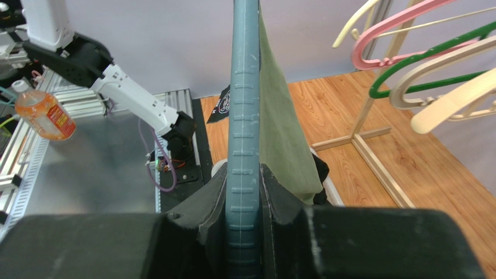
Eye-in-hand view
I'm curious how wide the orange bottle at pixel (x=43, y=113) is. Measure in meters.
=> 0.099 m
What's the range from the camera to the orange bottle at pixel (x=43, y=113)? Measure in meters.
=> 0.705 m
